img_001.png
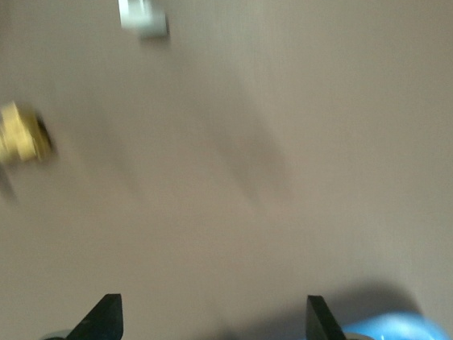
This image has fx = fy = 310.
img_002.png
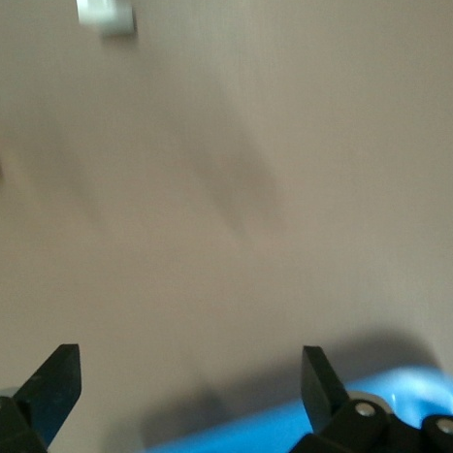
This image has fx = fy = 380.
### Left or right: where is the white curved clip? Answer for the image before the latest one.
Left

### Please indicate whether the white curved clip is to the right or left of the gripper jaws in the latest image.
Left

